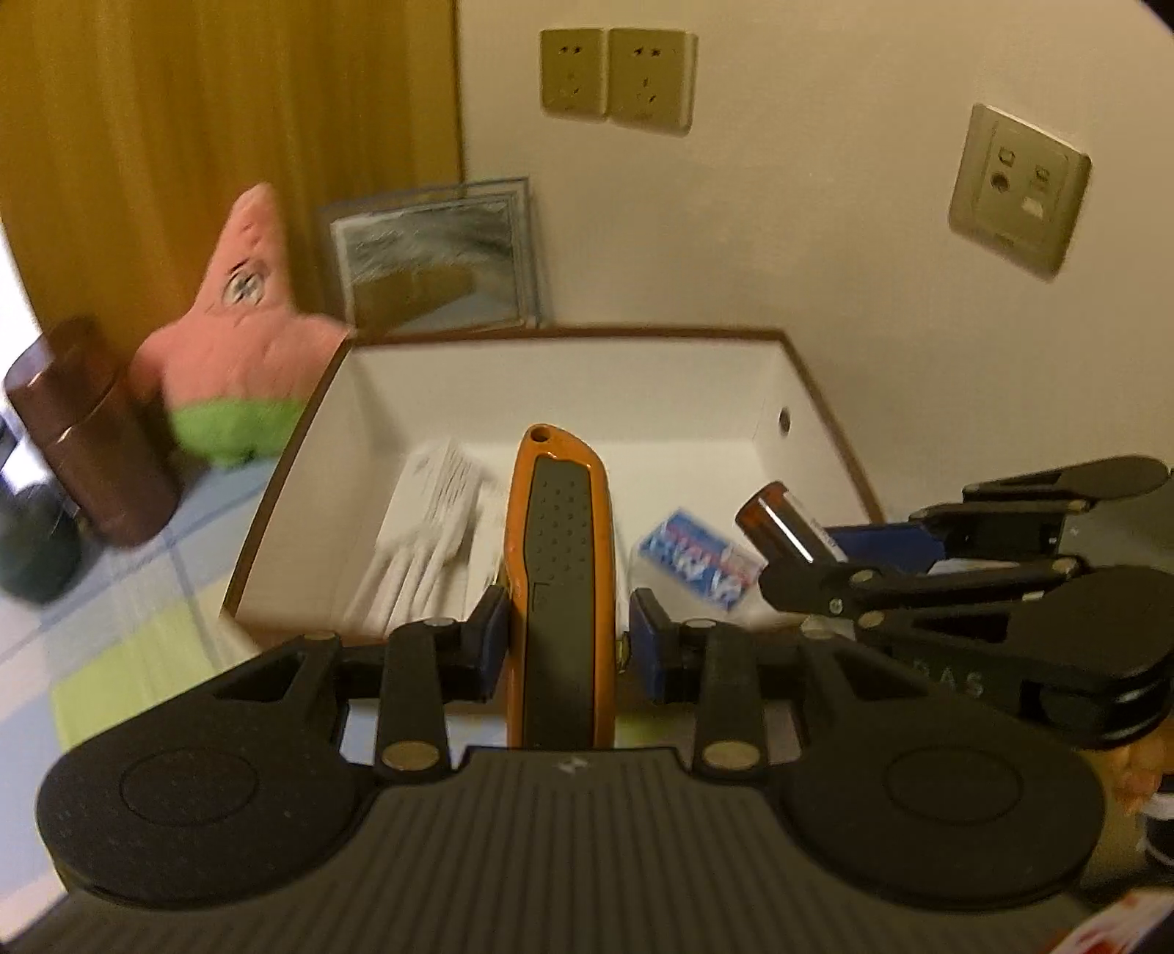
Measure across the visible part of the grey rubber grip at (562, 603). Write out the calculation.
Actual size ≈ 1.8 cm
Edges: (528, 603), (593, 604)
Size in pixels = √((593 - 528)² + (604 - 603)²) = 65 px
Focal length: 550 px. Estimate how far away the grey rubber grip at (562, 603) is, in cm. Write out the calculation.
Depth = focal length × actual size / size in pixels = 550 × 1.8 / 65 = 15.2 cm
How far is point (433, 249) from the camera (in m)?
0.506
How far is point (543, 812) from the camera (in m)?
0.051
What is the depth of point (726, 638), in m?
0.097
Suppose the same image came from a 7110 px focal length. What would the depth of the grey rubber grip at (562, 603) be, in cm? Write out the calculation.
Depth = focal length × actual size / size in pixels = 7110 × 1.8 / 65 = 196.9 cm
